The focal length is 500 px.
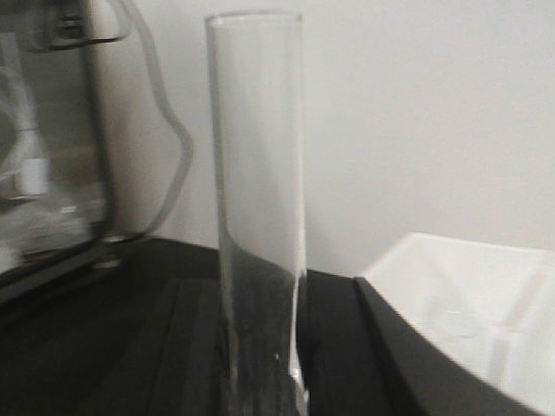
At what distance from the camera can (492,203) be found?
2.123ft

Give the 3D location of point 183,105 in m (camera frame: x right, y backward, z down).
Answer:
(-0.179, -0.950, -0.195)

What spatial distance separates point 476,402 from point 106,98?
3.325 feet

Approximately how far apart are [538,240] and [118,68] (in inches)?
30.98

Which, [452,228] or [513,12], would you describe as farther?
[452,228]

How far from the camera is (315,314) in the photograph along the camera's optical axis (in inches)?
3.74

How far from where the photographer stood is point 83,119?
0.88 meters

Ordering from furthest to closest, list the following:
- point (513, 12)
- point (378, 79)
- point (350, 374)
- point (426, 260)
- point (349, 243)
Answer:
point (349, 243)
point (378, 79)
point (426, 260)
point (513, 12)
point (350, 374)

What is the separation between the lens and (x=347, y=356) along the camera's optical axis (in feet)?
0.28

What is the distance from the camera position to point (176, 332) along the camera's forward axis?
0.301 feet

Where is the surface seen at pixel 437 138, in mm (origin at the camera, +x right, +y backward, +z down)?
(210, -667, -92)

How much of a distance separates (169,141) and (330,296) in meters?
0.94

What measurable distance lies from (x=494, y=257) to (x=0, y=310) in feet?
2.38

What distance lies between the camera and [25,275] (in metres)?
0.81

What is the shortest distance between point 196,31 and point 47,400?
61.8 centimetres

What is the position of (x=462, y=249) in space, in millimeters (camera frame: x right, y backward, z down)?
(224, -626, 51)

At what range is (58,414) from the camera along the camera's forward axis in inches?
22.03

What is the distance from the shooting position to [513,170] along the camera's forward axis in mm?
621

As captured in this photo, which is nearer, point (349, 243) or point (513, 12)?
point (513, 12)

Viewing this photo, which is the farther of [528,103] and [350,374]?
[528,103]

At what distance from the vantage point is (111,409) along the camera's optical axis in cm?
7.3

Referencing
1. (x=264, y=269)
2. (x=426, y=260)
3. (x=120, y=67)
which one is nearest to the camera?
(x=264, y=269)

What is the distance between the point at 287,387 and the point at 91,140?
0.87 metres
